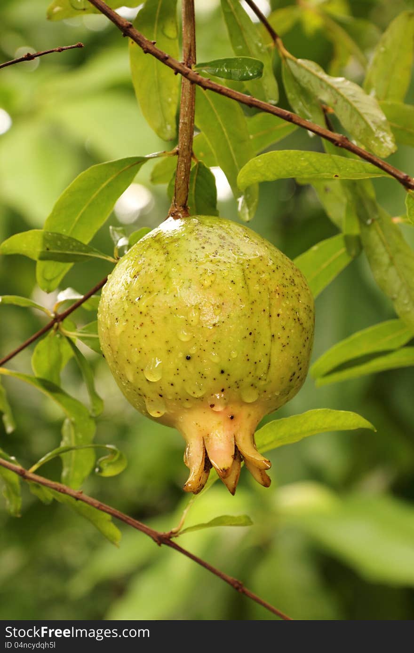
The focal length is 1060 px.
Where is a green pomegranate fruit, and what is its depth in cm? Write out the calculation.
Pixel: (208, 339)
Edge pixels: (186, 219), (233, 492)
Span in pixels = sqrt((233 - 186)**2 + (492 - 219)**2) = 277 px
Physical span ~ 9.2 cm
Distance from the camera = focal length * physical span / span in pixels = 1060 * 9.2 / 277 = 35.2 cm
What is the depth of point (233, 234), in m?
0.370
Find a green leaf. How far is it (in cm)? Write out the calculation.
Pixel: (304, 167)
Edge pixels: (240, 170), (385, 173)
Span in pixels = sqrt((385 - 240)**2 + (173 - 170)**2) = 145 px
Physical span ~ 5.2 cm
Distance from the camera = focal length * physical span / span in pixels = 1060 * 5.2 / 145 = 38.0 cm
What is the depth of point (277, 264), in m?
0.366
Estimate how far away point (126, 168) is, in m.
0.429
